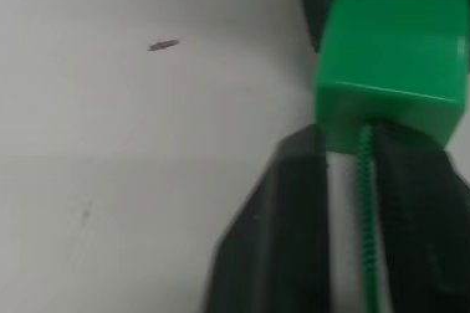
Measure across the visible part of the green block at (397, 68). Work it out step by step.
True size ≈ 2.8 cm
Endpoints: (320, 60), (467, 76)
Size in pixels = √((467 - 320)² + (76 - 60)²) = 148 px
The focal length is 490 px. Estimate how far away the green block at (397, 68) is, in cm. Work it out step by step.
Depth = focal length × true size / size in pixels = 490 × 2.8 / 148 = 9.3 cm
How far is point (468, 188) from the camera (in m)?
0.07
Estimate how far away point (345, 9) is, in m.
0.10
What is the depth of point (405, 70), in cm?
9.2
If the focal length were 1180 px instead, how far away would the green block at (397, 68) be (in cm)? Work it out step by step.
Depth = focal length × true size / size in pixels = 1180 × 2.8 / 148 = 22.3 cm
